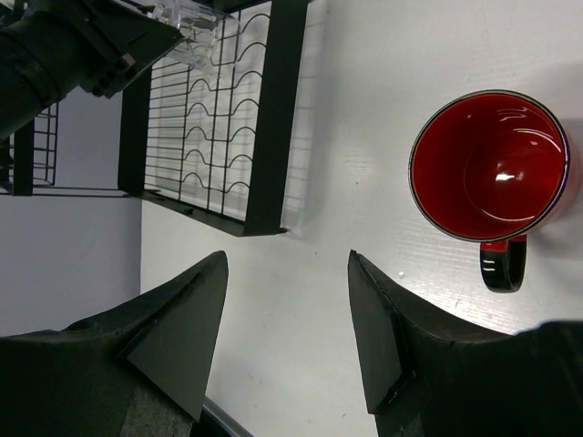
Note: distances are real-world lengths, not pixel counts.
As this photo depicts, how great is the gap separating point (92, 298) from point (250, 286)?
17.59 inches

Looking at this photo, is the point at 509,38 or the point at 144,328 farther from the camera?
the point at 509,38

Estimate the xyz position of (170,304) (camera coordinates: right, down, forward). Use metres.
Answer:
(-0.033, 0.022, 0.090)

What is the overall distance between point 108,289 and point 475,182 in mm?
755

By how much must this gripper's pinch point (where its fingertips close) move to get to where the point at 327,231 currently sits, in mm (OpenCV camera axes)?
(37, -1, 249)

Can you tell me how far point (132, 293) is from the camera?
0.800m

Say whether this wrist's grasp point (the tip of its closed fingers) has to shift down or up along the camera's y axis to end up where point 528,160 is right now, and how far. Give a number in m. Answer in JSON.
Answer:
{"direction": "up", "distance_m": 0.058}

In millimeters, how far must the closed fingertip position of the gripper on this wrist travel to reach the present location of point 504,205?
199

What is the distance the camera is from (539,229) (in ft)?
0.843

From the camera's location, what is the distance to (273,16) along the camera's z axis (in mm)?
362

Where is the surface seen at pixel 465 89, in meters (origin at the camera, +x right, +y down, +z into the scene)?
(0.138, -0.104, 0.292)

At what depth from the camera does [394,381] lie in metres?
0.077

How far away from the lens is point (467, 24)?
290 mm

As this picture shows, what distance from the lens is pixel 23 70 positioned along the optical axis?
0.866 ft

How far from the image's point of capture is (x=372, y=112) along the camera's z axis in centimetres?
35.6

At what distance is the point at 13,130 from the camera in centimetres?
27.2

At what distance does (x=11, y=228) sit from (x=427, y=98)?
722mm

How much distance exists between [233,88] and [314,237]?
239 mm

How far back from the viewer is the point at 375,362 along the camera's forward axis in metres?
0.097

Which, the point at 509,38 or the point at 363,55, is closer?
the point at 509,38

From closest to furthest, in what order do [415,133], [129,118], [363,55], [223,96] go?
[415,133], [363,55], [223,96], [129,118]

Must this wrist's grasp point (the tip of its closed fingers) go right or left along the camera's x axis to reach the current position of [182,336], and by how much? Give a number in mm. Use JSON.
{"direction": "left", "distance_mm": 26}

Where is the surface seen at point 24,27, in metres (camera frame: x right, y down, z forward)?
(-0.211, -0.145, 0.271)

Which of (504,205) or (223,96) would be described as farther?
(223,96)

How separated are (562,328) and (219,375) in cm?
59.6

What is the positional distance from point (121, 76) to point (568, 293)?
400 millimetres

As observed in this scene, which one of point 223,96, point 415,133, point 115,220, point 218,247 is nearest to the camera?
point 415,133
